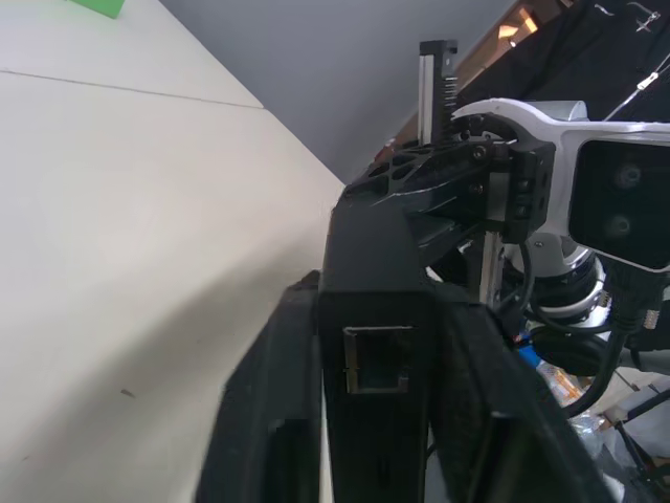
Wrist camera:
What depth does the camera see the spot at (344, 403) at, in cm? 7.8 cm
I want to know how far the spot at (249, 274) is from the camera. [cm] 30.9 cm
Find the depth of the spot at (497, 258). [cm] 17.5 cm
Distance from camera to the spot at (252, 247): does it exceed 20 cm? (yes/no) Yes
